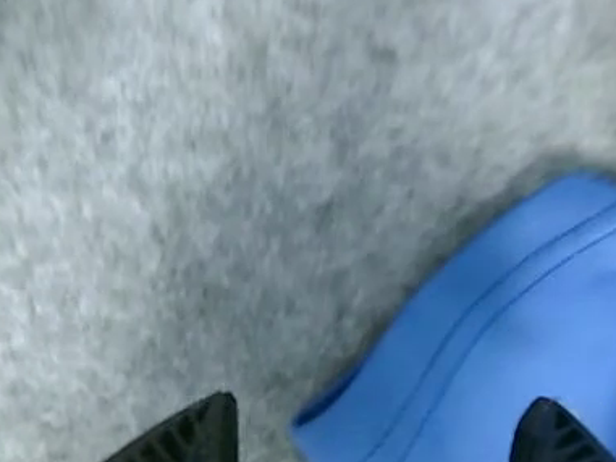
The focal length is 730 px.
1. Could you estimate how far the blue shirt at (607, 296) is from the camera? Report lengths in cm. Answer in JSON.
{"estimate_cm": 17.0}
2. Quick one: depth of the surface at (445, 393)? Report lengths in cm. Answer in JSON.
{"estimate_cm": 16.0}
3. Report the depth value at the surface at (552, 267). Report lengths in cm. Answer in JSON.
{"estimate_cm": 16.9}
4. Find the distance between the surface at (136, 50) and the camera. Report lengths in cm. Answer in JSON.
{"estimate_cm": 17.1}
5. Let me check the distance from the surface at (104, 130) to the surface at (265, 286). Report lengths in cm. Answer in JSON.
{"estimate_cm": 5.0}
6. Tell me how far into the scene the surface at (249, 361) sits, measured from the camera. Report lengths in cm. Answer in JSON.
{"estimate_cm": 15.8}
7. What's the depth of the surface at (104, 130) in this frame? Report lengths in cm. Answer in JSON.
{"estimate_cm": 16.5}
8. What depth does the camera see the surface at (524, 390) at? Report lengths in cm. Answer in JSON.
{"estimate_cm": 16.3}
